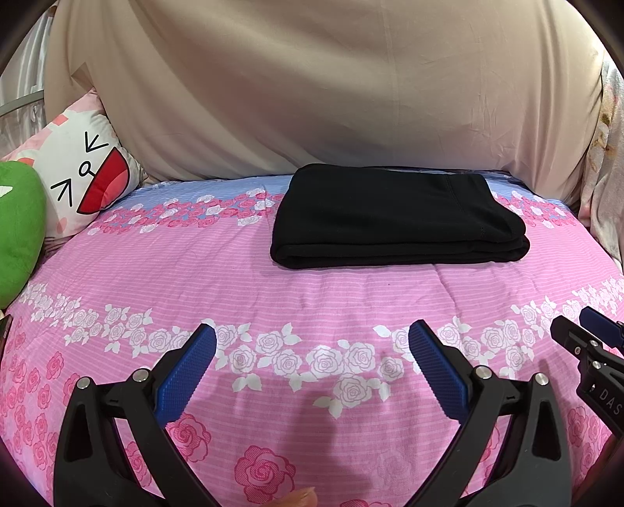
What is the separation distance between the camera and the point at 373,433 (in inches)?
4.40

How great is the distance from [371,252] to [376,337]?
86mm

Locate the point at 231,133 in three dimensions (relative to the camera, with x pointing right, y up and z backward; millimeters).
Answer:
(-158, 244, -419)

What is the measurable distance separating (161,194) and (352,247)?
1.615ft

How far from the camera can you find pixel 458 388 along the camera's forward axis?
60 millimetres

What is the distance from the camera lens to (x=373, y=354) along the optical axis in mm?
160

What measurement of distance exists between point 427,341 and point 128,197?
716 mm

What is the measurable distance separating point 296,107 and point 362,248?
0.277m

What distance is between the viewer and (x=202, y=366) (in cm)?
9.3

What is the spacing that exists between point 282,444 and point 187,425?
0.066 metres

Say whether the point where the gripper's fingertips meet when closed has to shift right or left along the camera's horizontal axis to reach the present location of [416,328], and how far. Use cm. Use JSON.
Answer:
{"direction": "right", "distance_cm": 5.1}

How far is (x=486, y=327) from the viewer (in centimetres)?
16.1

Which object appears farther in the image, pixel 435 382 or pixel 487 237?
pixel 487 237

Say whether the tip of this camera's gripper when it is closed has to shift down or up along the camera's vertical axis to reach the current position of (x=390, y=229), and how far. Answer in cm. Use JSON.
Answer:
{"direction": "up", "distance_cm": 6.0}

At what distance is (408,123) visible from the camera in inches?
13.50

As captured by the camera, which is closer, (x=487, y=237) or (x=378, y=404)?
(x=378, y=404)

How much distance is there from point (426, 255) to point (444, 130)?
280 millimetres

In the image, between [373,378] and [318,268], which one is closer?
[373,378]

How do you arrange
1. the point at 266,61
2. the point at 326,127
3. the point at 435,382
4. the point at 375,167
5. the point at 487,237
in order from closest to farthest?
the point at 435,382
the point at 487,237
the point at 266,61
the point at 326,127
the point at 375,167

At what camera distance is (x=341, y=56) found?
270mm

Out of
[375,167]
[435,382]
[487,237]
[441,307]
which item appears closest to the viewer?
[435,382]

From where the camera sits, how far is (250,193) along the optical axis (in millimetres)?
435

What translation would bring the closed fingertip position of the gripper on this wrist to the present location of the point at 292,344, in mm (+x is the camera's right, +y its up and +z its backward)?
(-14, -32, -41)

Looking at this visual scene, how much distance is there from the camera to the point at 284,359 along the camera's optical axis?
16.1 cm

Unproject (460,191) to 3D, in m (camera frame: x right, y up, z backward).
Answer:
(0.210, 0.090, -0.282)

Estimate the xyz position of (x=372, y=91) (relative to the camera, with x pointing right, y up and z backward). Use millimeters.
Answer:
(96, 255, -304)

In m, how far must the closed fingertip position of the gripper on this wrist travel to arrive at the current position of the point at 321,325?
0.058
